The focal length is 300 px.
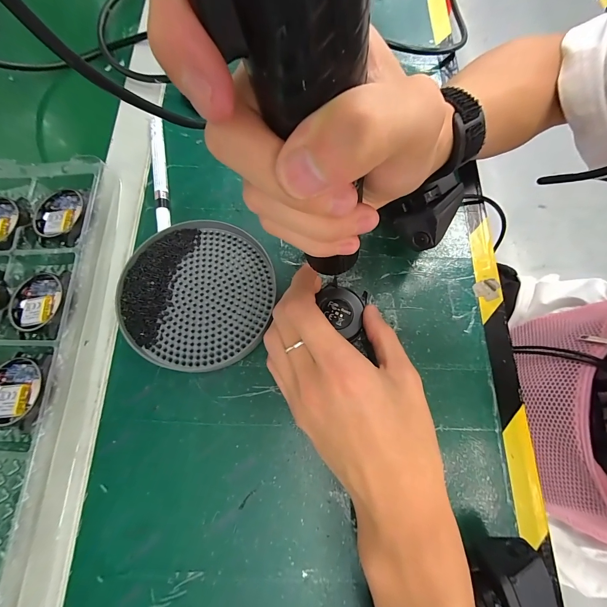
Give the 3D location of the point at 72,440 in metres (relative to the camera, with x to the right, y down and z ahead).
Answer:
(-0.157, 0.093, 0.203)

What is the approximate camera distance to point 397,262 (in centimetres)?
24.7

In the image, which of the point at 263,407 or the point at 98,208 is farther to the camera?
the point at 98,208

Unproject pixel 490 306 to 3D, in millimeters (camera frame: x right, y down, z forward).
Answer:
(149, 3, 240)

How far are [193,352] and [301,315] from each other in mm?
98

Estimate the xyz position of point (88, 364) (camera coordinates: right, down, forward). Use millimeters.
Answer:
(-158, 45, 220)

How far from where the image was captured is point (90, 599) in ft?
0.588

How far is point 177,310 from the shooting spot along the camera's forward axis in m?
0.226

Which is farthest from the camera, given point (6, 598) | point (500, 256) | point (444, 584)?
point (500, 256)

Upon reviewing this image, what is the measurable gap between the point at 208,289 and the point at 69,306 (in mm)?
106

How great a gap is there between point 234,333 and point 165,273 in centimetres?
7.1

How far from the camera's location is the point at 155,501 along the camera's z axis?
0.639ft

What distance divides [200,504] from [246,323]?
12.2 cm

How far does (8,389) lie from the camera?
20.8 centimetres

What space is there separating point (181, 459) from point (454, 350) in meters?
0.212

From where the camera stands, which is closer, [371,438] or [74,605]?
[371,438]

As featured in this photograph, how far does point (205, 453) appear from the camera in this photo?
0.673 feet

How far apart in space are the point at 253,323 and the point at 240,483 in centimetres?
10.8

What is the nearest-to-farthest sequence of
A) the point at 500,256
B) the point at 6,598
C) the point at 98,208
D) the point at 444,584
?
1. the point at 444,584
2. the point at 6,598
3. the point at 98,208
4. the point at 500,256

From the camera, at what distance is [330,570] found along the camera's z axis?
18.5 cm

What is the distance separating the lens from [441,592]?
0.143 meters

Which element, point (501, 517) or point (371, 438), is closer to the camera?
point (371, 438)

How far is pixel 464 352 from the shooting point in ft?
0.748
